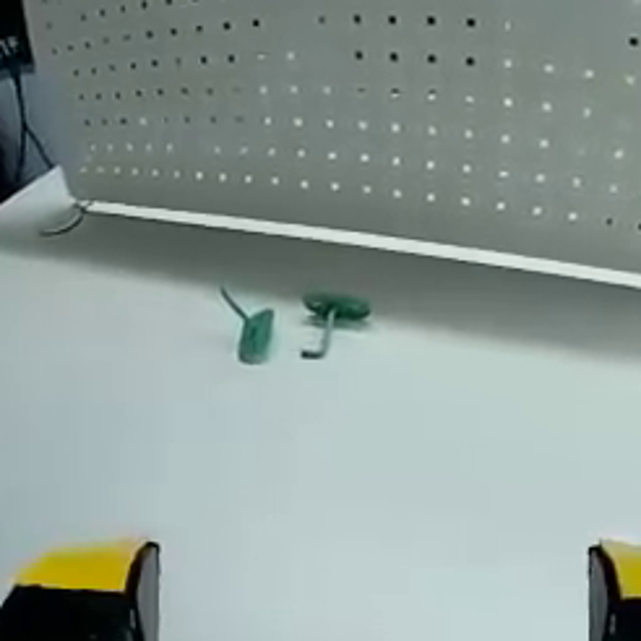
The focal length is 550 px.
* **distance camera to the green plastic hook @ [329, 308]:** 0.365 m.
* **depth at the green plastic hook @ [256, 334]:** 0.348 m.
